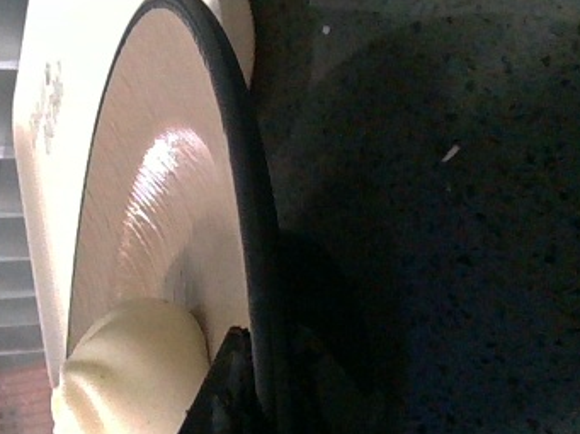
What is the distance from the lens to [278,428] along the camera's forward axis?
0.266 ft

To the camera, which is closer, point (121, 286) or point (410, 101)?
point (410, 101)

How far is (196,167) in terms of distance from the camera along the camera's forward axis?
17.8cm

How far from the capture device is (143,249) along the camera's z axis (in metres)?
0.226

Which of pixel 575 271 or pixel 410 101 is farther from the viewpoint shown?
pixel 410 101

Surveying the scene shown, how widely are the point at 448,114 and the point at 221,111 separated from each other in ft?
0.199

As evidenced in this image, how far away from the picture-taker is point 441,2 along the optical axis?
14.6cm

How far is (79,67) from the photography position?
400mm

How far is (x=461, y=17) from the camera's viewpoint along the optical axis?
0.142 metres

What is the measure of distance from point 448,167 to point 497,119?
0.054 feet

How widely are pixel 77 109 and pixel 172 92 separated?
0.256 m

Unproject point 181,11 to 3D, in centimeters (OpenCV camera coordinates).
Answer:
(-2.2, -4.2, 13.5)

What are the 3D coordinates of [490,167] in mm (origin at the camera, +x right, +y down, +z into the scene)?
(39, -10, 138)

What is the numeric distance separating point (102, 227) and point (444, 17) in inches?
6.14

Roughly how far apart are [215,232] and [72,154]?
0.289 metres

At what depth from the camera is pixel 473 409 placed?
0.485 ft

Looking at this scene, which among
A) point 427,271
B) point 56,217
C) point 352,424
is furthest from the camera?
point 56,217

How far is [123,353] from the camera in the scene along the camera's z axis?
17.2 cm

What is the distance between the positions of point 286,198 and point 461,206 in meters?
0.071

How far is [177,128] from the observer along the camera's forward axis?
0.184 meters

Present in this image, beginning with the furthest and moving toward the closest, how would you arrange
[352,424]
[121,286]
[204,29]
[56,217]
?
[56,217] → [121,286] → [204,29] → [352,424]

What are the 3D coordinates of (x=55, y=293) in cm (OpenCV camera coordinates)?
(-17.3, 5.7, 48.5)

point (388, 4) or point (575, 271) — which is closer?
point (575, 271)
